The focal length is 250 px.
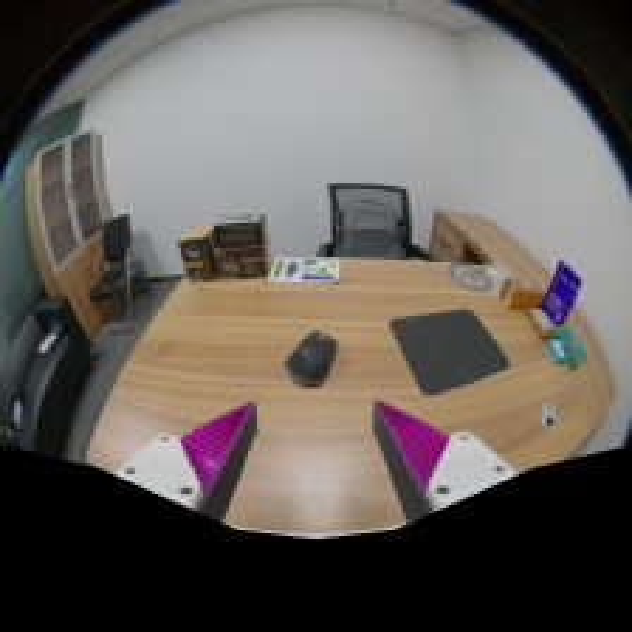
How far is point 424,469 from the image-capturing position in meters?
0.08

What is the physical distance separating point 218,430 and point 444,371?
43.6 cm

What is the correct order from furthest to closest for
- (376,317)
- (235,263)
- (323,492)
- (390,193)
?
(390,193)
(235,263)
(376,317)
(323,492)

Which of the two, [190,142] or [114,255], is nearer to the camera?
[190,142]

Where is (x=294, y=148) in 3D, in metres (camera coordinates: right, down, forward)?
(-0.152, -1.177, 1.451)

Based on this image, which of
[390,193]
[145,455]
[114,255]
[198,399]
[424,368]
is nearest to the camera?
[145,455]

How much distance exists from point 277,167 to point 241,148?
0.33 meters

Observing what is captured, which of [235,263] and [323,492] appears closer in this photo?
[323,492]

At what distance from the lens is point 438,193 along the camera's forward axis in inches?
62.20

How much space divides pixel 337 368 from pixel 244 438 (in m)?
0.34

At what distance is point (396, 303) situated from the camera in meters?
0.60

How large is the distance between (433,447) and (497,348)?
1.698ft

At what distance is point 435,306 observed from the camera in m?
0.59

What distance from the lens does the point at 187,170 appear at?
151.0 centimetres

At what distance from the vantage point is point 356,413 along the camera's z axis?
376 millimetres

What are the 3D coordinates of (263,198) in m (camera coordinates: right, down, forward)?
(-0.398, -0.878, 1.699)

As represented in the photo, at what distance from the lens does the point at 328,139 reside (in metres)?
1.41

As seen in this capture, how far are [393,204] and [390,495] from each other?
1.25 m

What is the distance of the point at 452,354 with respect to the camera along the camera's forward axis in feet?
1.50

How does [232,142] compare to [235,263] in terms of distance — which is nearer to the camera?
[235,263]

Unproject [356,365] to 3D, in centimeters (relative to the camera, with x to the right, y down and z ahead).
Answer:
(7.6, 9.5, 45.5)

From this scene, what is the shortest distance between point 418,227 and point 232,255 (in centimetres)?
163.7

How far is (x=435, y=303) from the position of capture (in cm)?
59.7
